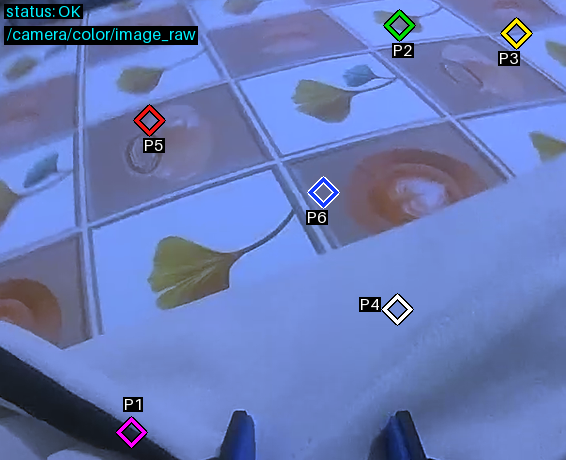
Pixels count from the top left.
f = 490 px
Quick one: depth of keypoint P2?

35.0 cm.

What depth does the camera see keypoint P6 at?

22.3 cm.

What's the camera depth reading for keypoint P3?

33.5 cm.

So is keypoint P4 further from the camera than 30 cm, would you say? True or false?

False.

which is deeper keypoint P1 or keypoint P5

Keypoint P5.

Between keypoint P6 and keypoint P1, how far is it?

13.8 cm.

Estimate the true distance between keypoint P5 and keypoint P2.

20.0 cm.

